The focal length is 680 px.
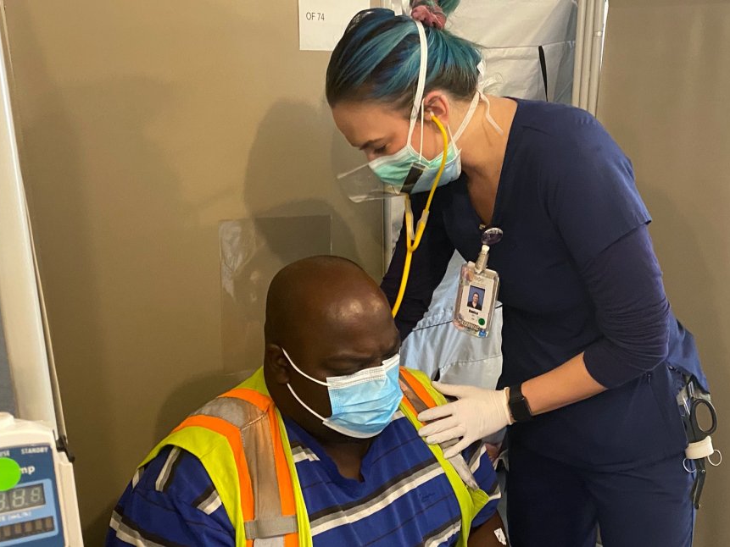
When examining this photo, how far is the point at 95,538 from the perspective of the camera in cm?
169

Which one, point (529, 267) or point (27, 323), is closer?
point (27, 323)

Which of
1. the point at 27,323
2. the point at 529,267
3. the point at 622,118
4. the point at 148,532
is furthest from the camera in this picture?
the point at 622,118

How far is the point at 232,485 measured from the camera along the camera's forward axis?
1111 mm

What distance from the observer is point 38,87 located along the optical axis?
55.4 inches

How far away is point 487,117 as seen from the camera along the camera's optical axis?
127 cm

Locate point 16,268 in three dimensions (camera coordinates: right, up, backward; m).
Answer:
(-0.40, 0.01, -0.80)

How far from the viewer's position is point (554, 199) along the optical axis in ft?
3.90

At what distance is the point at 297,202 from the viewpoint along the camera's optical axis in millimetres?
1713

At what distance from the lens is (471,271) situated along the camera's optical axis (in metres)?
1.39

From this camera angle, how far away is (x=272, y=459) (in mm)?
1173

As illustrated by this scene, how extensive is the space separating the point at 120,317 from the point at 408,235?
68 centimetres

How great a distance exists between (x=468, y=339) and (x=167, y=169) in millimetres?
962

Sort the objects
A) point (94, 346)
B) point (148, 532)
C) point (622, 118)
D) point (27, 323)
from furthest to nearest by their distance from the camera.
1. point (622, 118)
2. point (94, 346)
3. point (148, 532)
4. point (27, 323)

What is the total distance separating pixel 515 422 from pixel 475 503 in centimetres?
19

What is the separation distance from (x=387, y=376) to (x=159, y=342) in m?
0.67

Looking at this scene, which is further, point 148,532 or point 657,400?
point 657,400

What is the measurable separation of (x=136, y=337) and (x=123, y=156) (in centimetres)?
41

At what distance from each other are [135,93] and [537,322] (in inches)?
38.4

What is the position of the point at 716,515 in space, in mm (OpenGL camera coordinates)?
(951, -655, -1790)

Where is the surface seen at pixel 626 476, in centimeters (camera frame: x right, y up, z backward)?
(52, -41, -133)

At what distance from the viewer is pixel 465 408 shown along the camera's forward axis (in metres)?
1.34
